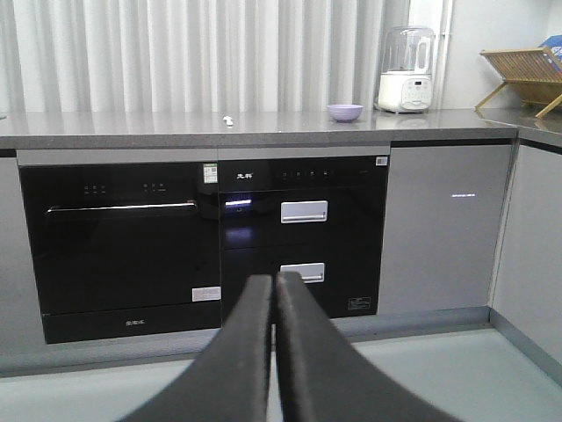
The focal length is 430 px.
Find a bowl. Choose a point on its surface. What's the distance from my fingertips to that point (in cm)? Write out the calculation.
Where the fingertips would meet: pixel (272, 301), depth: about 12.0 cm
Bowl: pixel (346, 113), depth: about 158.6 cm
Ahead = object depth - fingertip depth = 158.6 - 12.0 = 146.6 cm
Right of the fingertips: about 27.2 cm
Down from the fingertips: about -31.7 cm
Straight-line distance = sqrt(ahead^2 + right^2 + down^2) = sqrt(146.6^2 + 27.2^2 + (-31.7)^2) = 152.4 cm
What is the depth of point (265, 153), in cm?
141.5
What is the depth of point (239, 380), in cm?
7.0
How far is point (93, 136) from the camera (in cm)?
131.0
